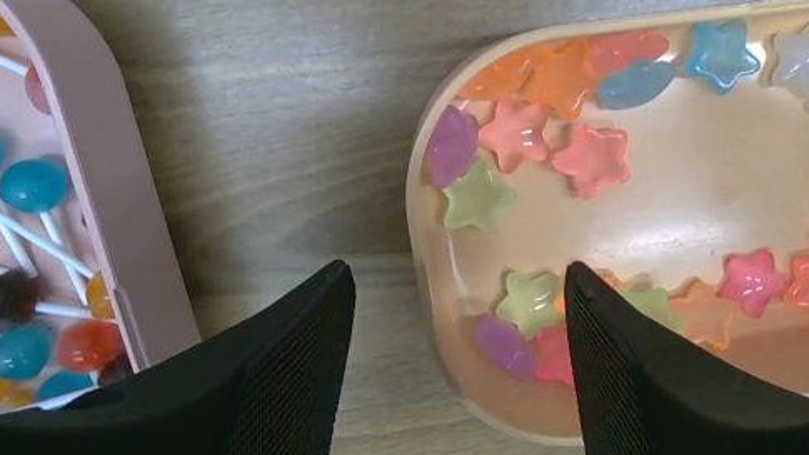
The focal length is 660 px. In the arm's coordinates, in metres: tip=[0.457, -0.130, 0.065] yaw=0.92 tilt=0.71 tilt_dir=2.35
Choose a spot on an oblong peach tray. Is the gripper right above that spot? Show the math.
Oblong peach tray: at (724, 167)
Spot straight below the gripper: (444, 235)
Offset right in the image ≈ 0.085 m
Offset up in the image ≈ 0.017 m
Image right, in the arm's axes = (cos(yaw), sin(yaw)) = (cos(0.92), sin(0.92)) = (0.606, 0.796)
Image up, in the arm's axes = (-sin(yaw), cos(yaw)) = (-0.796, 0.606)
Move = offset right × image right + offset up × image up = 0.085 × (0.606, 0.796) + 0.017 × (-0.796, 0.606) = (0.038, 0.078) m
Target = tip + move = (0.457, -0.130) + (0.038, 0.078) = (0.495, -0.052) m
Distance to move = √(0.038² + 0.078²) = 0.087 m
Lined up (within 0.02 m)? 0.087 ≥ 0.02, so no
